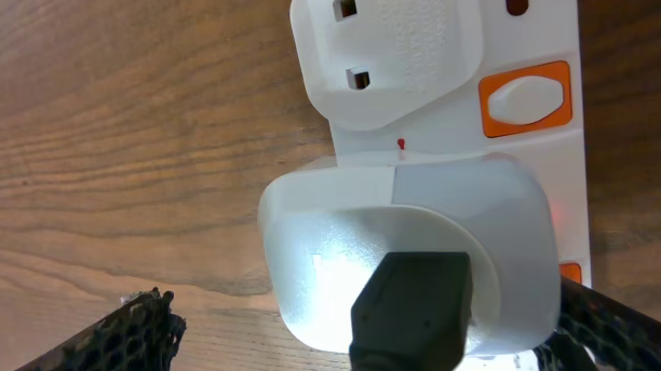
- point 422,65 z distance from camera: 8.5 centimeters
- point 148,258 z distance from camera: 20.0 centimeters
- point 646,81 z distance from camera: 9.4 centimeters
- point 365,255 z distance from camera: 7.4 centimeters
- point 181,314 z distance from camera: 20.4 centimeters
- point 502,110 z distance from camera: 8.6 centimeters
